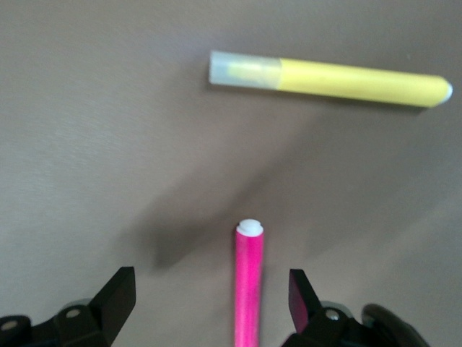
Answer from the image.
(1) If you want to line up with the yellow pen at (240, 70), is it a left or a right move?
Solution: right
